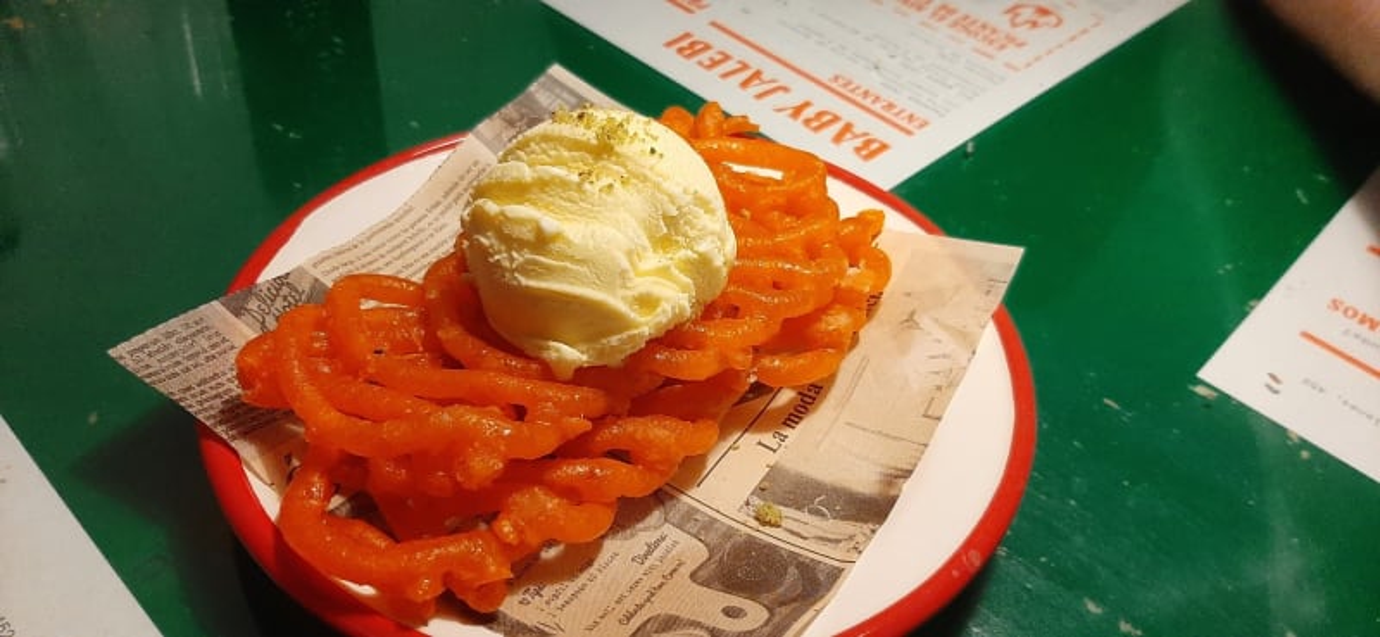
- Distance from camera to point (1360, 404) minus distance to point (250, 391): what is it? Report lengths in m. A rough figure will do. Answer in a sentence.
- Along the viewing axis, point (1360, 404) lies beyond point (250, 391) by 0.10 m.
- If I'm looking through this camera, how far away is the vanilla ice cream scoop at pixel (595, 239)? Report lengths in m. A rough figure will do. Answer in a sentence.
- The range from the camera to the vanilla ice cream scoop at pixel (595, 239) is 0.33 m.
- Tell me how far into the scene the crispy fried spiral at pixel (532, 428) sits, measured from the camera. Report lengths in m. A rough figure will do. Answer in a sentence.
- The depth of the crispy fried spiral at pixel (532, 428) is 0.32 m.
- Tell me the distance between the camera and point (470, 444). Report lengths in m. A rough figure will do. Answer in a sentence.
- The distance between the camera and point (470, 444) comes out to 0.32 m.
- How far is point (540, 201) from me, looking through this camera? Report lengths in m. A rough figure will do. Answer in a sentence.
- Point (540, 201) has a depth from the camera of 0.34 m.
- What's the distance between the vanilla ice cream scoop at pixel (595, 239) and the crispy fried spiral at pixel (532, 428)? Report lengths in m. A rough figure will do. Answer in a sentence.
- The crispy fried spiral at pixel (532, 428) lies at a distance from the vanilla ice cream scoop at pixel (595, 239) of about 0.05 m.
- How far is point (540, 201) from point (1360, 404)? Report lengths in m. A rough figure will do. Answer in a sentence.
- From point (540, 201) to point (1360, 404) it is 0.26 m.
